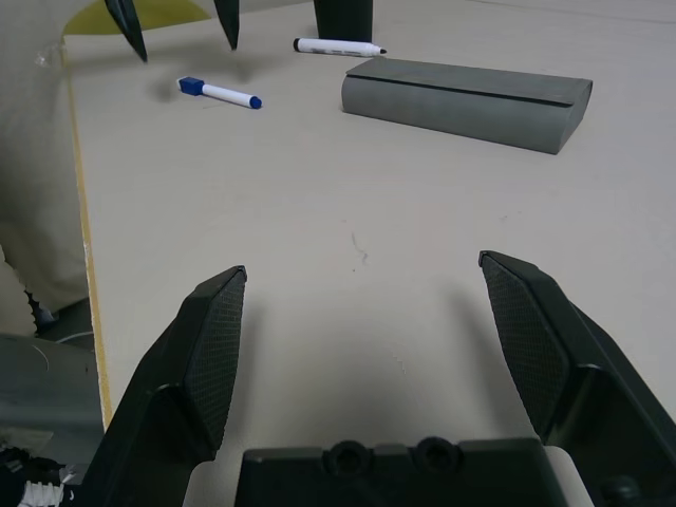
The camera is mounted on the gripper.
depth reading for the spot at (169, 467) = 0.081 metres
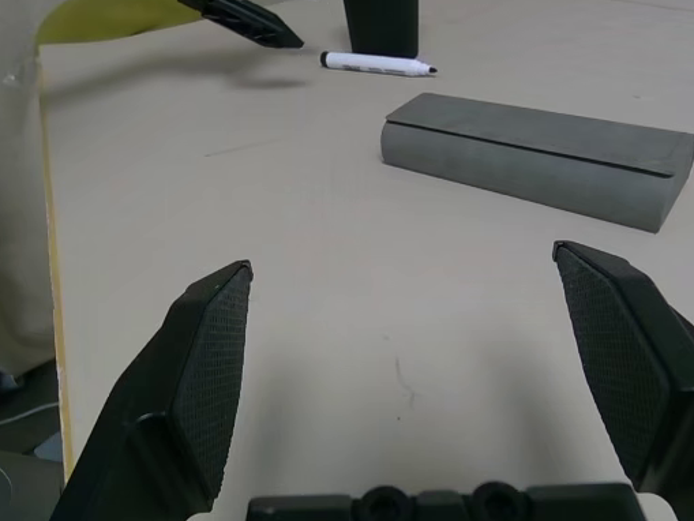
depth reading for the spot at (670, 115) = 0.341 metres
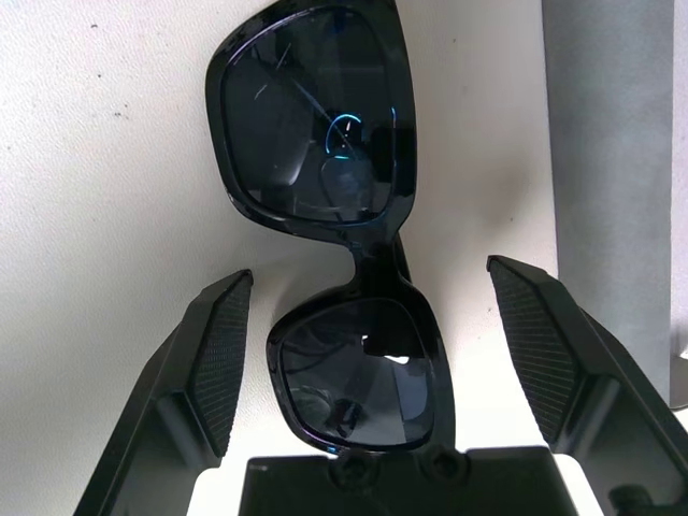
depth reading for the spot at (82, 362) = 0.126 metres
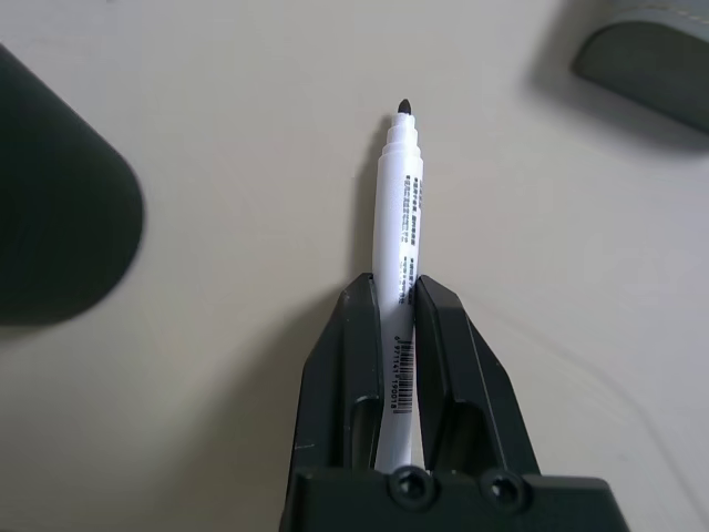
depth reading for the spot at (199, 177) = 0.139 metres
